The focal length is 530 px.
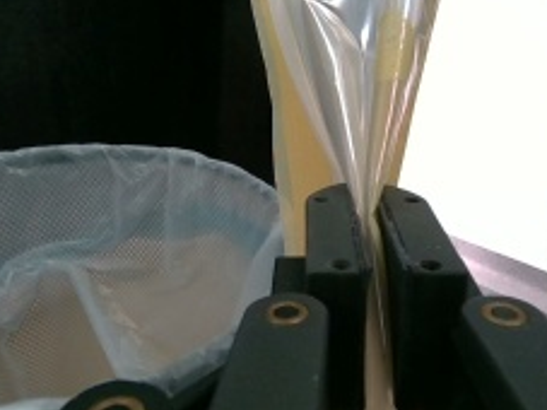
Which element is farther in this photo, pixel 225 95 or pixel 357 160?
pixel 225 95

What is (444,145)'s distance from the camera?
1.850m

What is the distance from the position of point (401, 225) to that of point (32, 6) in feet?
4.287

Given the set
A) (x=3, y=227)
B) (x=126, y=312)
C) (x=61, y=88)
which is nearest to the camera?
(x=3, y=227)

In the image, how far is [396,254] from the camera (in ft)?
0.269

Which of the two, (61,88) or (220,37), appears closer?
(61,88)

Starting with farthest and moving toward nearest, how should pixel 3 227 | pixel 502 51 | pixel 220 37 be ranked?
pixel 502 51
pixel 220 37
pixel 3 227

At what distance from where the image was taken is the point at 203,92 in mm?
1518

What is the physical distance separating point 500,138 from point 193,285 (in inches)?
62.92

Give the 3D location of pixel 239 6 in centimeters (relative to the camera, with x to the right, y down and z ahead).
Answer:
(-9.1, -55.8, 147.6)

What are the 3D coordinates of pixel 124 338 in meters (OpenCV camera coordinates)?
(-0.100, 0.091, 0.365)

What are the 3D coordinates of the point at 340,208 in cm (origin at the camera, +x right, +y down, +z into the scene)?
(1.3, 0.1, 9.8)

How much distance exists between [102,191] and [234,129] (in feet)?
4.227

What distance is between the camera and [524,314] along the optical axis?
7.0cm

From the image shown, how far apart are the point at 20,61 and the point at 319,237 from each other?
1317 millimetres

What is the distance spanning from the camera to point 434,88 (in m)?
1.801

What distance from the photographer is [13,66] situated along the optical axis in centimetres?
122.0

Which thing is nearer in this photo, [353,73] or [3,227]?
[353,73]

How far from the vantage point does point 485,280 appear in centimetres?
183.6

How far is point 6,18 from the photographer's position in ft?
3.856

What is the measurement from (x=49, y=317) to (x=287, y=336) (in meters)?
0.333

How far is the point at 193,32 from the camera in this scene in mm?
1429
